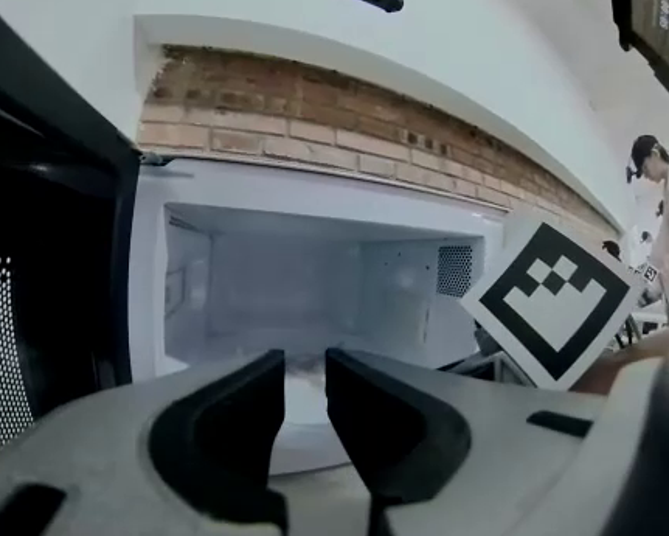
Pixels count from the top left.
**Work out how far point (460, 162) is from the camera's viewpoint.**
73 cm

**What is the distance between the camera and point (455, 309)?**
26 cm

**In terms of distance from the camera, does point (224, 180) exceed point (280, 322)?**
no

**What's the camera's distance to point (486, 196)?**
80 cm

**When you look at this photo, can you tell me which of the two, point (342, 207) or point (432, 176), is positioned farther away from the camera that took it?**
point (432, 176)

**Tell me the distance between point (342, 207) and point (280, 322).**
33 cm

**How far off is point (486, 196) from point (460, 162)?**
18 cm

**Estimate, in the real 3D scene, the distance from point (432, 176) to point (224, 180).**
71 cm

